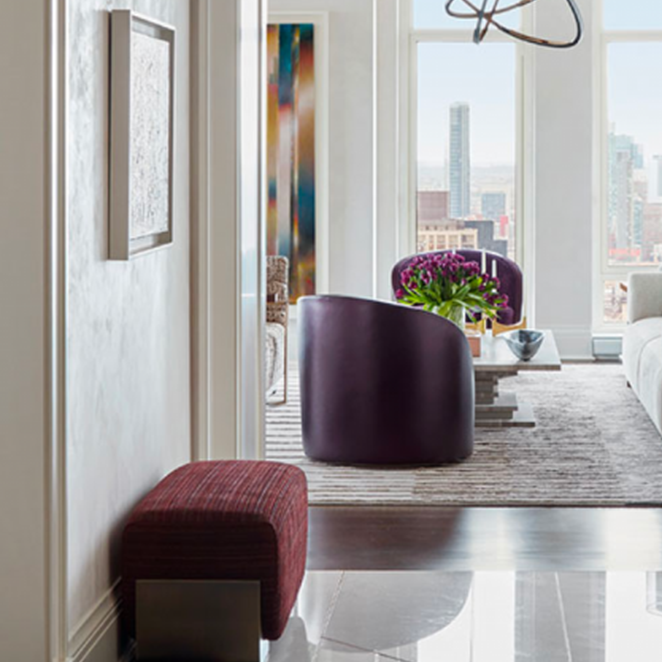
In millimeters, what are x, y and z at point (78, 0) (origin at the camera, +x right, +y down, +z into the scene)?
(-599, -790, 3720)

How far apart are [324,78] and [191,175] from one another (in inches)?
230

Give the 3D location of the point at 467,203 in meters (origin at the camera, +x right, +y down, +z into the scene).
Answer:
(1.01, -0.94, 11.26)

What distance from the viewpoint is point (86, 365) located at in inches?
151

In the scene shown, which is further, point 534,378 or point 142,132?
point 534,378

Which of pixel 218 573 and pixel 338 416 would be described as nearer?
pixel 218 573

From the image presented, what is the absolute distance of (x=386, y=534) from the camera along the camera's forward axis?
5.82 meters

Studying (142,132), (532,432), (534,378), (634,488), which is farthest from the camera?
(534,378)

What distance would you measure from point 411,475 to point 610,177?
4.91 m

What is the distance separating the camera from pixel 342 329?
7.18 meters

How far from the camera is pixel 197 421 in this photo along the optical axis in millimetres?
5376

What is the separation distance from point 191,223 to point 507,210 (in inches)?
246

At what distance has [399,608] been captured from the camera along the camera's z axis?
4773 millimetres

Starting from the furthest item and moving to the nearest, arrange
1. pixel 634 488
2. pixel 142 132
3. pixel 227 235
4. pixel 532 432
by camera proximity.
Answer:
pixel 532 432, pixel 634 488, pixel 227 235, pixel 142 132

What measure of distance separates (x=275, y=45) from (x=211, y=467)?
22.0ft

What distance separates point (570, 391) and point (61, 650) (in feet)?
20.3

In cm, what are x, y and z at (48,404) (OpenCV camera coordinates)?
(-63, 16, 351)

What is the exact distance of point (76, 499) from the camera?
3.76m

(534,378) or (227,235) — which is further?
(534,378)

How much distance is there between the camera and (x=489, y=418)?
8228mm

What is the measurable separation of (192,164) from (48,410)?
1.97 m

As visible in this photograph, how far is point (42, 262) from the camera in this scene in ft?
11.4

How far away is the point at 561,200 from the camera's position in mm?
11123
